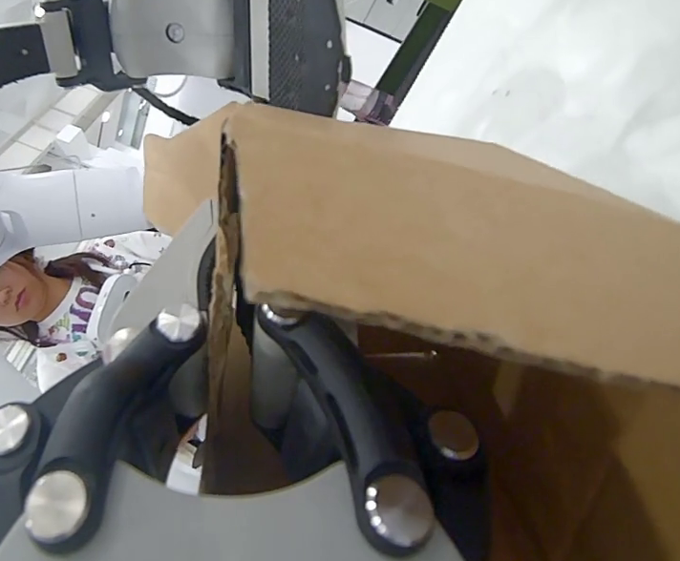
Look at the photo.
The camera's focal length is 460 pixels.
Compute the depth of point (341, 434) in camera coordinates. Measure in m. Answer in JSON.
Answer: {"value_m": 0.072}
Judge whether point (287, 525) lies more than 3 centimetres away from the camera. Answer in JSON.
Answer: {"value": true}
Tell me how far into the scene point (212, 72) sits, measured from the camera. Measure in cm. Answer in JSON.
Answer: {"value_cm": 17.4}
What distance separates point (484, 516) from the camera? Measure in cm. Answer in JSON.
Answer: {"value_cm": 7.1}
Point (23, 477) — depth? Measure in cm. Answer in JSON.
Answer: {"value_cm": 6.6}
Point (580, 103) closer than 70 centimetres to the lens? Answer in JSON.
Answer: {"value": true}
